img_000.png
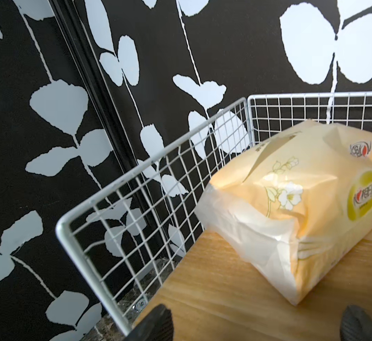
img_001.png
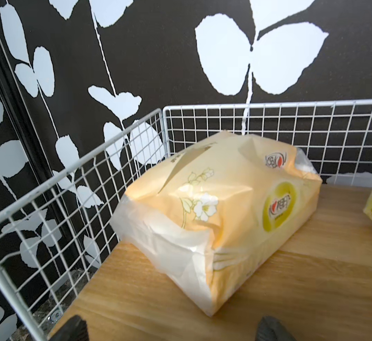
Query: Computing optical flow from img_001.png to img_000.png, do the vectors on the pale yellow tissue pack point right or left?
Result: right
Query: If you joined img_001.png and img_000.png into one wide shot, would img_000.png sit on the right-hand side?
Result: no
